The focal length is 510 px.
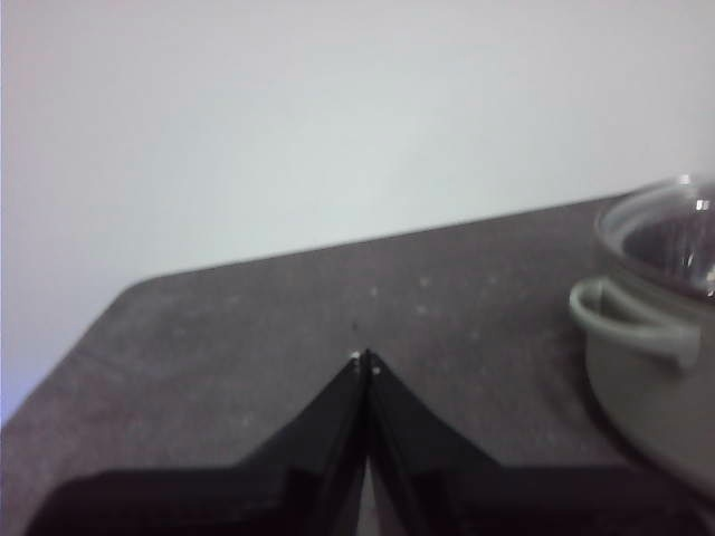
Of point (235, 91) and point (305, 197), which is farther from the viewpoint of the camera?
point (305, 197)

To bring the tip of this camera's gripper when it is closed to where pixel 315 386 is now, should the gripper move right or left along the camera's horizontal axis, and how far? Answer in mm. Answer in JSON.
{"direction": "left", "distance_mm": 47}

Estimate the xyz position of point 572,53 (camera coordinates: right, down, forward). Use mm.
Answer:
(300, -313, 739)

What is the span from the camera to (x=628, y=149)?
807 mm

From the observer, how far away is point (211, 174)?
2.564 feet

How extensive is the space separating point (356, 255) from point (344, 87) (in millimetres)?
248

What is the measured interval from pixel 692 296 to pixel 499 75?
1.899ft

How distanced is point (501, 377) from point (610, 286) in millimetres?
166

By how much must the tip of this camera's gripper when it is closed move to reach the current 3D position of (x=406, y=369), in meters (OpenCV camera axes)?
(0.038, 0.069, 0.349)

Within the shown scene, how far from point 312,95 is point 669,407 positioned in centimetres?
62.1

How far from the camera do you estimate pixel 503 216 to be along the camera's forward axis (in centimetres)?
83.9

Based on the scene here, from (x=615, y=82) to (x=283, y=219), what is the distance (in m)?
0.545

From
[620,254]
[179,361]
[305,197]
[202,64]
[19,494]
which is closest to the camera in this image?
[620,254]

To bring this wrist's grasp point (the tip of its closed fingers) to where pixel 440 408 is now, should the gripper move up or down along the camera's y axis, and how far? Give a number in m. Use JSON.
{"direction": "down", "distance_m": 0.089}

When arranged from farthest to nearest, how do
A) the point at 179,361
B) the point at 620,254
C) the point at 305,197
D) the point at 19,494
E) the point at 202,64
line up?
the point at 305,197 > the point at 202,64 > the point at 179,361 > the point at 19,494 > the point at 620,254

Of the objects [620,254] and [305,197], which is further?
[305,197]

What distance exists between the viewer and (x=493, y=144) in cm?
78.8

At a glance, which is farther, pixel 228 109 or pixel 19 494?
pixel 228 109

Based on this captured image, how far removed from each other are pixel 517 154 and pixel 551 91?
10.1 cm

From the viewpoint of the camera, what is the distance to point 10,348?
2.793ft

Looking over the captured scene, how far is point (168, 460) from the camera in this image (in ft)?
1.373

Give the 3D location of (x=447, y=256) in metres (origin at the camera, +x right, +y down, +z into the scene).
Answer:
(0.116, -0.017, 0.721)

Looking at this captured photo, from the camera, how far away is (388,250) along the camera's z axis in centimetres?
78.0

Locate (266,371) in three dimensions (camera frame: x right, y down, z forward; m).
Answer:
(-0.102, 0.105, 0.520)

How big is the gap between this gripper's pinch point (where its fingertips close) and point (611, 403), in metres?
0.263

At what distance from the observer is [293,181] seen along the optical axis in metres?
0.793

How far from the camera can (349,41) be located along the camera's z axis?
0.720 meters
